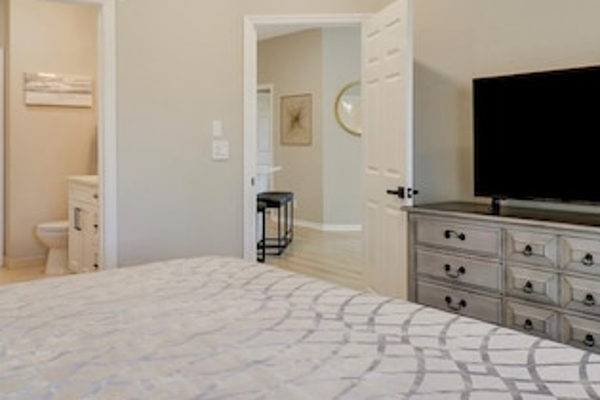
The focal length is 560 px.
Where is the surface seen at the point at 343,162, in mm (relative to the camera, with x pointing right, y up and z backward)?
(632, 543, -7988)

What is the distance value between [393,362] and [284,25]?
10.7ft

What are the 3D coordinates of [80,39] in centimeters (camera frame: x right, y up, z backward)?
(-224, 166, -576)

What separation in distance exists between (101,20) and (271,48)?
18.1ft

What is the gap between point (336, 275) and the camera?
5336 mm

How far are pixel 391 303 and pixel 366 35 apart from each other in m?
2.57

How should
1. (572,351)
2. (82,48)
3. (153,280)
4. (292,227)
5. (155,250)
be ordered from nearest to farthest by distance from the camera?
(572,351), (153,280), (155,250), (82,48), (292,227)

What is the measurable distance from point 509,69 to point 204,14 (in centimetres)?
208

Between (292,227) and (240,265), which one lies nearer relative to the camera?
(240,265)

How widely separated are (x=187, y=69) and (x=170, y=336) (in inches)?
108

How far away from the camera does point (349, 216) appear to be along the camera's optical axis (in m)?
8.01

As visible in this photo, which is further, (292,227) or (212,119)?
(292,227)

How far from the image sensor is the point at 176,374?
121cm

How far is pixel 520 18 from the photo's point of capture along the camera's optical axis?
10.4 feet

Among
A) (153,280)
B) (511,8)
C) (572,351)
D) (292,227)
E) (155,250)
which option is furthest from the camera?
(292,227)

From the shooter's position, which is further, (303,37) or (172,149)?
(303,37)

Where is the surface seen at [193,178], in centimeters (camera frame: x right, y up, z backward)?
(-73, 16, -393)

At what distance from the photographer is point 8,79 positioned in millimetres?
5478

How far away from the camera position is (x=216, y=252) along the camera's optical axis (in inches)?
160

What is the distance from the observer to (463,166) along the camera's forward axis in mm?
3563

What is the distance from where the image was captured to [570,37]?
9.66ft

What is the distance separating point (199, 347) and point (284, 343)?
20 cm

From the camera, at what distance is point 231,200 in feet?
13.5
